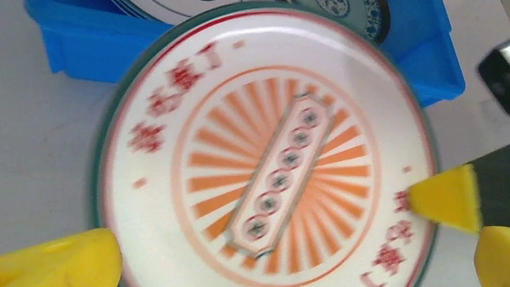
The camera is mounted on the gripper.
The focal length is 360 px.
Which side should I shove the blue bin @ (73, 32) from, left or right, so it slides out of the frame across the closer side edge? right
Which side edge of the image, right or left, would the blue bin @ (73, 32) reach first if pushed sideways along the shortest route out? left
